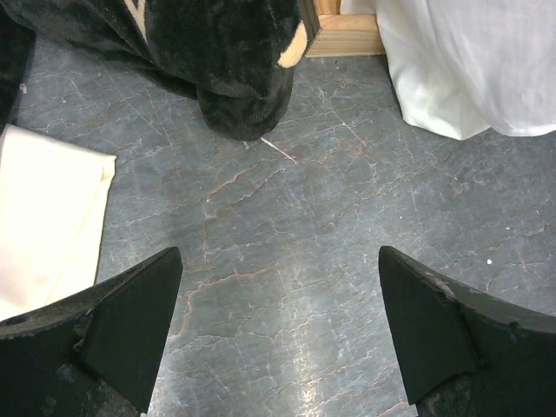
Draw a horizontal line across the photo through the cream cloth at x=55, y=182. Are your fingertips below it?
yes
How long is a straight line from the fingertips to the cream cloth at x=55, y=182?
~9.8 in
